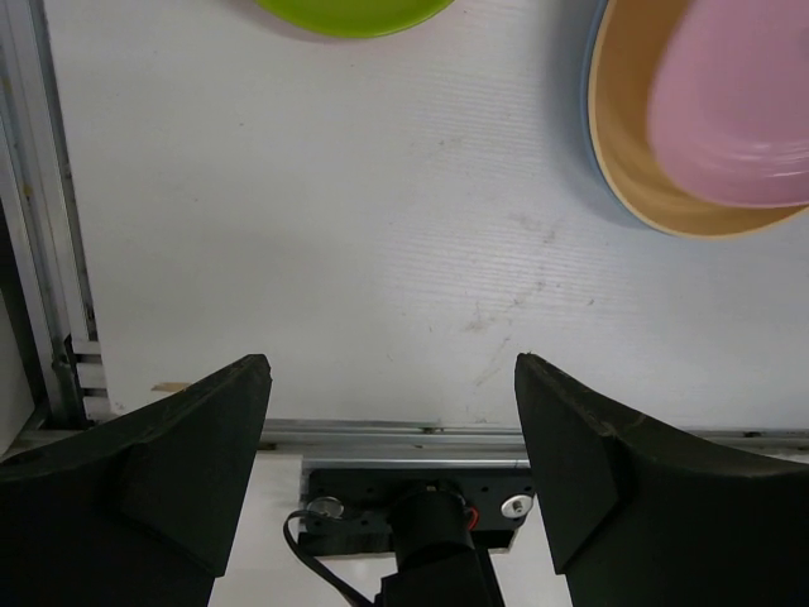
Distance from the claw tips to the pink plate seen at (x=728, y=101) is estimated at 28.0 centimetres.
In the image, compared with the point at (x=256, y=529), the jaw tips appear higher.
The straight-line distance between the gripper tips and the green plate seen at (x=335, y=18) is 17.2 centimetres.
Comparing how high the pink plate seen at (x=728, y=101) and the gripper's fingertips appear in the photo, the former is higher.
